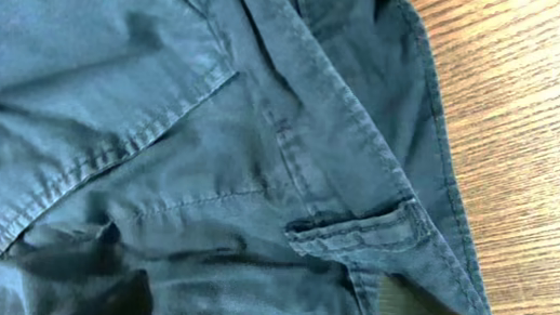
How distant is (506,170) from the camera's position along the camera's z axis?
0.120 meters

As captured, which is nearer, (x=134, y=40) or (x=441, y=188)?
(x=134, y=40)

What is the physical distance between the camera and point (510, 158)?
11.9 cm

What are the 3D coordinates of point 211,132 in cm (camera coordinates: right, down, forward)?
(-2.3, -0.8, 11.8)

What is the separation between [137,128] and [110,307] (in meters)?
0.069

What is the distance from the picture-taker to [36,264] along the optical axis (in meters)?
0.134

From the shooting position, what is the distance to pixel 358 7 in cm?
12.2

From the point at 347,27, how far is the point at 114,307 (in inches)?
4.32

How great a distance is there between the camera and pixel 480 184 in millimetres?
124

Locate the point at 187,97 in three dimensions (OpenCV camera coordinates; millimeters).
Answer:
(-30, -19, 114)

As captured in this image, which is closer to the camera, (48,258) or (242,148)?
(242,148)

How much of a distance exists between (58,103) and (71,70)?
0.017 meters

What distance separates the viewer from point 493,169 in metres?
0.122

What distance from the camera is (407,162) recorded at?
12.8 centimetres

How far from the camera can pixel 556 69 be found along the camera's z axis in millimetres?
111

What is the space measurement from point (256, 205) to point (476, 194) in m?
0.078

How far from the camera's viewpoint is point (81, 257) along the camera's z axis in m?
0.136

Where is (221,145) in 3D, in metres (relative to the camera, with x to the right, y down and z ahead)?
(-0.020, -0.004, 0.117)

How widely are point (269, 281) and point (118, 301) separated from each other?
54 millimetres

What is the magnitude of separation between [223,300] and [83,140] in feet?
0.251
